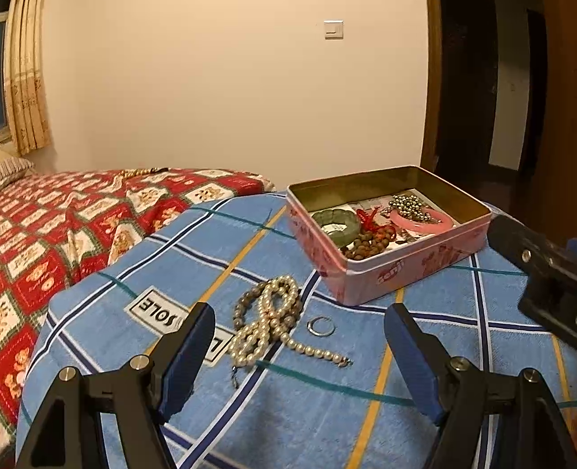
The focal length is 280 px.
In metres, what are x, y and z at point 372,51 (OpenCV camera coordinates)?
(0.372, -0.833, 1.009)

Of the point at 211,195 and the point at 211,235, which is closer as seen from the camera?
the point at 211,235

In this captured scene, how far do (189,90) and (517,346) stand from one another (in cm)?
169.5

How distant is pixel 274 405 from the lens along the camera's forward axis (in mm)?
145

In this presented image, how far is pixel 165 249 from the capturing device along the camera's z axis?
0.273m

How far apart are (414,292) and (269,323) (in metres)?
0.132

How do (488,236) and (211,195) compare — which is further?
(211,195)

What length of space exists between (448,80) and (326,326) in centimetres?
289.7

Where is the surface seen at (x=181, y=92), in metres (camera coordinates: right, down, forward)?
(-0.635, -0.830, 1.372)

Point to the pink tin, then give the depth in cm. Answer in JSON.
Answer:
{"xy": [389, 272], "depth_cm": 21.2}

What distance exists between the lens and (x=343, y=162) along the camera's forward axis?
4.380 feet

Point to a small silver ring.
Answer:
[321, 325]

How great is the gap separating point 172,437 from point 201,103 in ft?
5.195

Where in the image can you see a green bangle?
[336, 226]

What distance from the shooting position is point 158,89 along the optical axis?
1.395 m

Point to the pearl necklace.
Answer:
(271, 322)

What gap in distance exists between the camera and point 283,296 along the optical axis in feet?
0.739

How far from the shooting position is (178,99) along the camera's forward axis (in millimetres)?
1401

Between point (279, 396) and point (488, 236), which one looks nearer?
point (488, 236)

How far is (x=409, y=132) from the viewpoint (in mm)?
1155

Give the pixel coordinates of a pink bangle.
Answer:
(423, 219)

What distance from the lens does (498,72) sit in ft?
5.952
